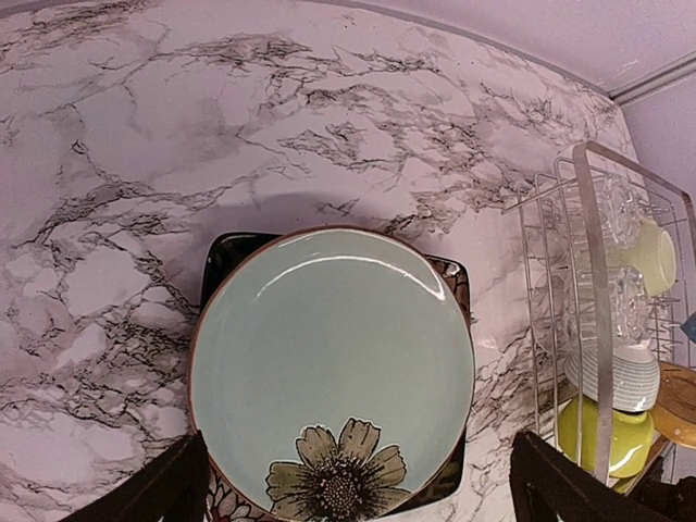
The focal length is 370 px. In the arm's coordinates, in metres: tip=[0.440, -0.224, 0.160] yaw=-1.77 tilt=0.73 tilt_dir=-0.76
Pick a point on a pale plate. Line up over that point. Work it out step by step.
Pale plate: pixel (334, 326)
Going straight down, the gripper lands at: (267, 394)
Gap right in the picture ≈ 0.043 m
Gap up in the picture ≈ 0.041 m
Picture right, in the arm's axes = (cos(yaw), sin(yaw)) = (cos(-1.77), sin(-1.77)) = (-0.198, -0.980)
Picture up, in the arm's axes = (-sin(yaw), cos(yaw)) = (0.980, -0.198)
Move = gap right × picture right + gap up × picture up = 0.043 × (-0.198, -0.980) + 0.041 × (0.980, -0.198) = (0.032, -0.050) m
Target = tip + move = (0.440, -0.224) + (0.032, -0.050) = (0.472, -0.274) m
Length of the move = √(0.032² + (-0.050)²) = 0.059 m
Lined up to begin with (within 0.02 m)? 0.059 ≥ 0.02, so no
